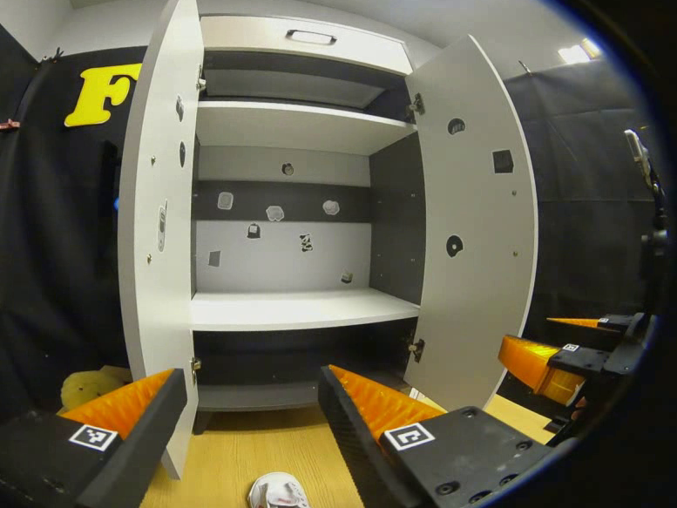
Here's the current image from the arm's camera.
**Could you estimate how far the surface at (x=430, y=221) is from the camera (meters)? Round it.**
0.55

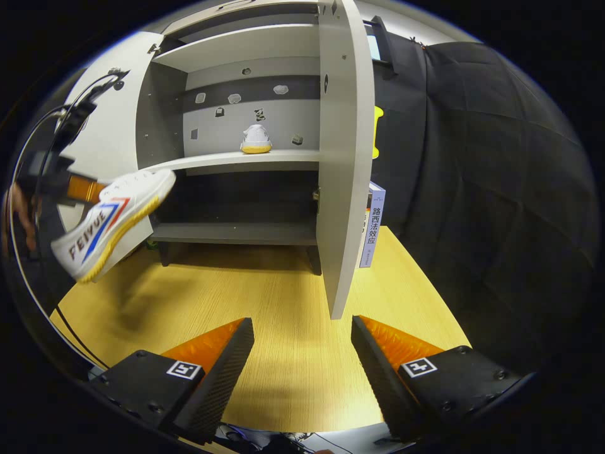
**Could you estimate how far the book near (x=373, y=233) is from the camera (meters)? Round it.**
0.51

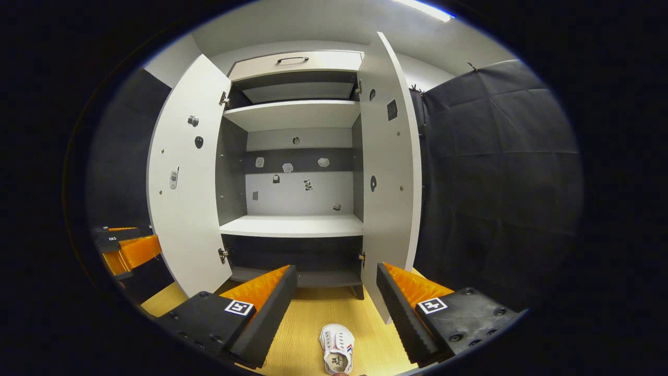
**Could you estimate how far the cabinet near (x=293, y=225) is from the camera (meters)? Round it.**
0.54

